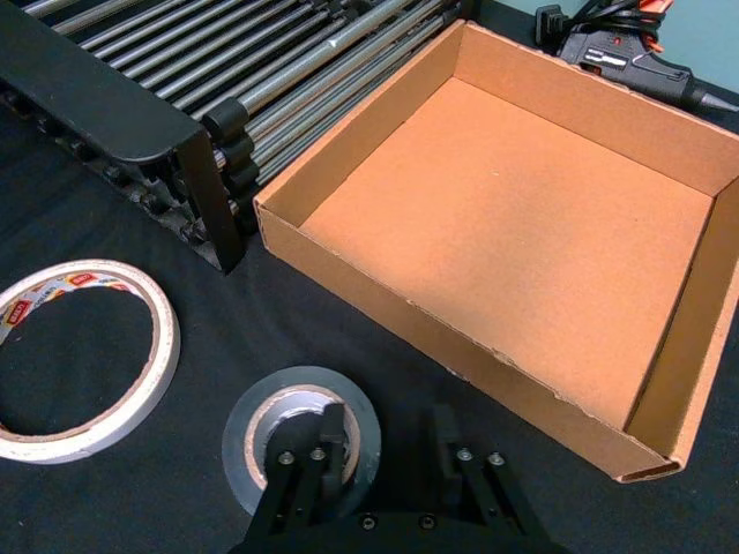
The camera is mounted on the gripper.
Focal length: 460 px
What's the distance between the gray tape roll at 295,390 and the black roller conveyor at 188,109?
Close to 8.0 in.

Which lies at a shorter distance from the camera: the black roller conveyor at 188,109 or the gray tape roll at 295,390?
The gray tape roll, by the look of it.

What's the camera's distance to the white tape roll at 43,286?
8.6 in from the camera.

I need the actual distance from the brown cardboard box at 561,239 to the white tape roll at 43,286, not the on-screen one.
Looks like 10.7 in.

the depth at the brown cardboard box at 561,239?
I'd estimate 10.1 in.

